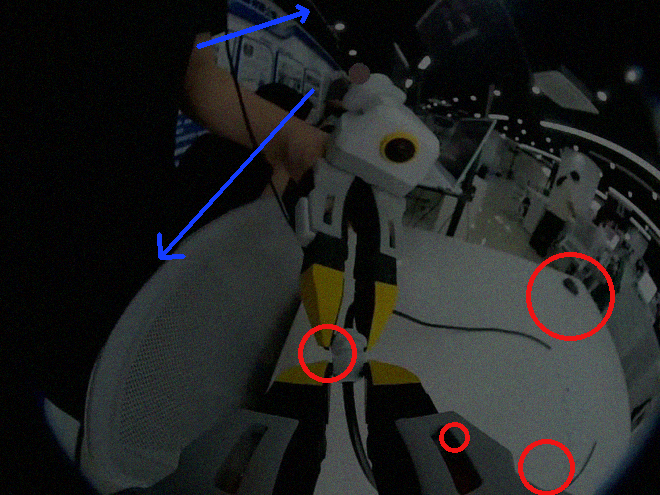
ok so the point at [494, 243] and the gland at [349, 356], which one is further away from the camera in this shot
point at [494, 243]

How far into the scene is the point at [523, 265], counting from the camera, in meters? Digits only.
0.556

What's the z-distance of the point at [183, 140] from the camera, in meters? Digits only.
1.009

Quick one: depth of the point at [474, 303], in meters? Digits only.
0.397

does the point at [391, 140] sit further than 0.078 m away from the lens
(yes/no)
yes

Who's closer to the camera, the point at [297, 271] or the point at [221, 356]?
point at [221, 356]

